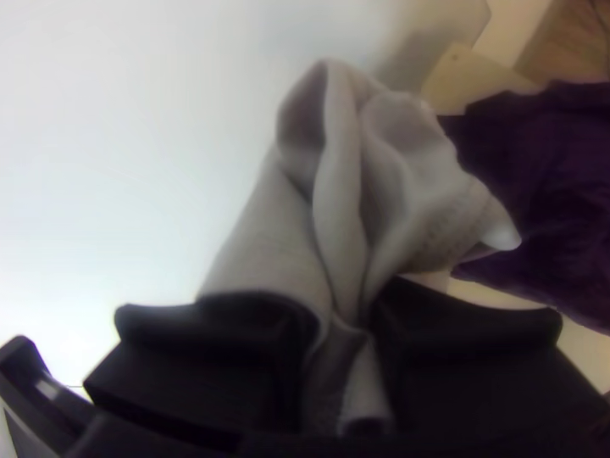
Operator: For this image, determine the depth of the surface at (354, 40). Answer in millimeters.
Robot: 445 millimeters
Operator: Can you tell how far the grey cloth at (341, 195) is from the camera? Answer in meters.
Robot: 0.086 meters
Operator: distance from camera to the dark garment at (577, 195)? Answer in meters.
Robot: 0.149 meters
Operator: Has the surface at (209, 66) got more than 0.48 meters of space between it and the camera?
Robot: No
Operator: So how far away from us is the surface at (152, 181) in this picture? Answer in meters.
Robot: 0.453 meters
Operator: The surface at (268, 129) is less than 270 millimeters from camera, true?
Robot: No
